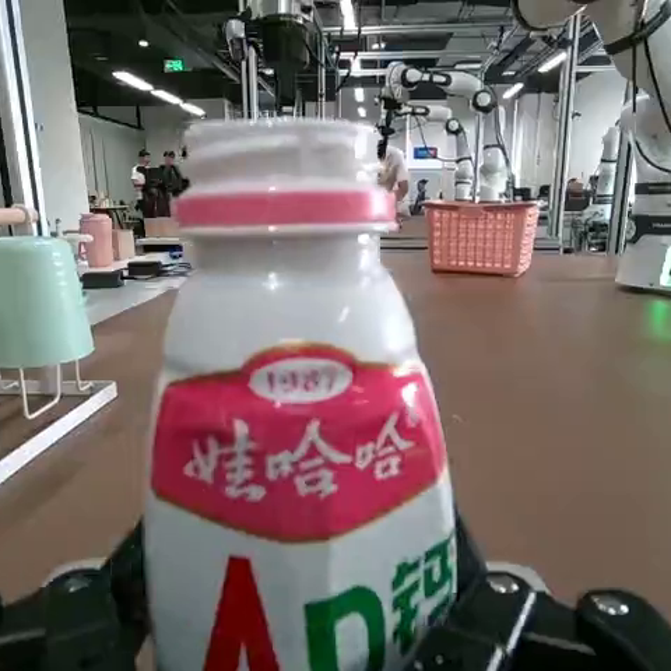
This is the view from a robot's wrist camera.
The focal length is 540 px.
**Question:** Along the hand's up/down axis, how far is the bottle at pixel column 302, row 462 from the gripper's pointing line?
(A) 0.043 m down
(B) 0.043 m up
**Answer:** (B)

